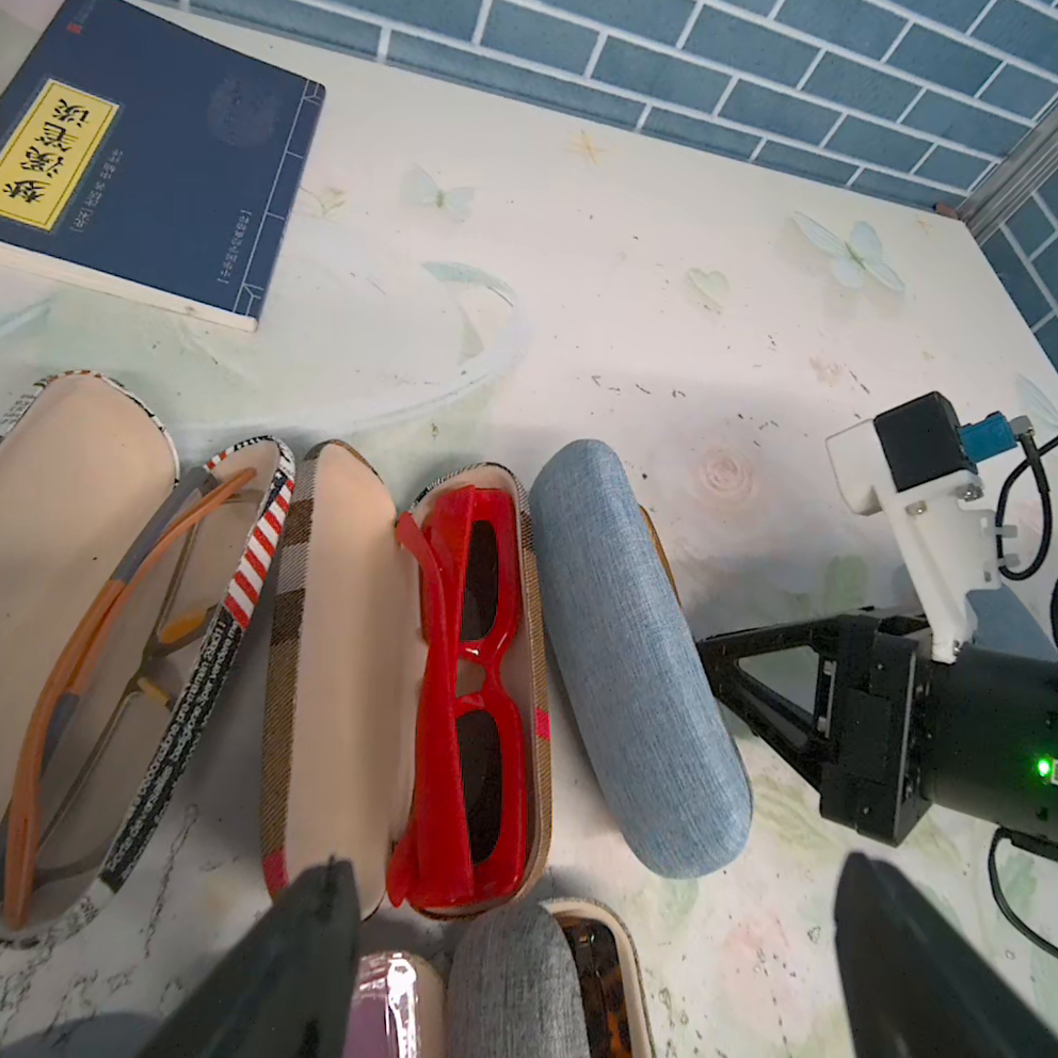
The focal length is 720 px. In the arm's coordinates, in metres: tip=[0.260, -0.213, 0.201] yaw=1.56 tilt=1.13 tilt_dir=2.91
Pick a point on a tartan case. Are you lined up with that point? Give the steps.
Tartan case: at (325, 647)
Spot straight below the gripper: (346, 954)
Error right in the image ≈ -0.029 m
Error up in the image ≈ 0.079 m
Image right, in the arm's axes = (cos(yaw), sin(yaw)) = (cos(1.56), sin(1.56)) = (0.011, 1.000)
Image up, in the arm's axes = (-sin(yaw), cos(yaw)) = (-1.000, 0.011)
Move = error right × image right + error up × image up = -0.029 × (0.011, 1.000) + 0.079 × (-1.000, 0.011) = (-0.079, -0.028) m
Target = tip + move = (0.260, -0.213) + (-0.079, -0.028) = (0.181, -0.241) m
Length of the move = √((-0.079)² + (-0.028)²) = 0.084 m
Lined up (within 0.02 m)? 0.084 ≥ 0.02, so no
